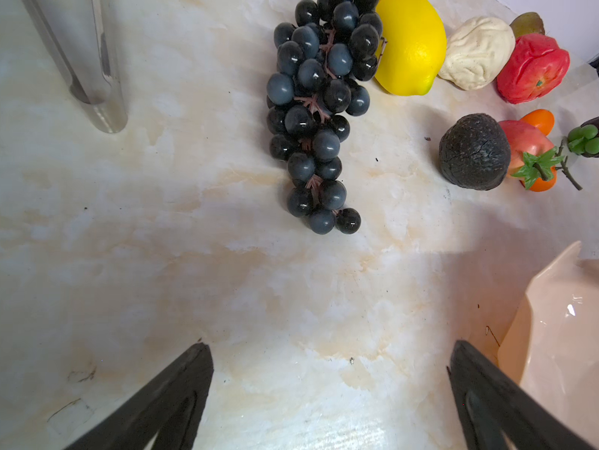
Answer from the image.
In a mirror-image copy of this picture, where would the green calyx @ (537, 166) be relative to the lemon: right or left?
Left.
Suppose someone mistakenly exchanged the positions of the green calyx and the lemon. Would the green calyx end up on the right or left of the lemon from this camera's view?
Left.
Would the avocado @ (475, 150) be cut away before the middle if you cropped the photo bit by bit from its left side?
No.
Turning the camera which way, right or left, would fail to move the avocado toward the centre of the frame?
Left.
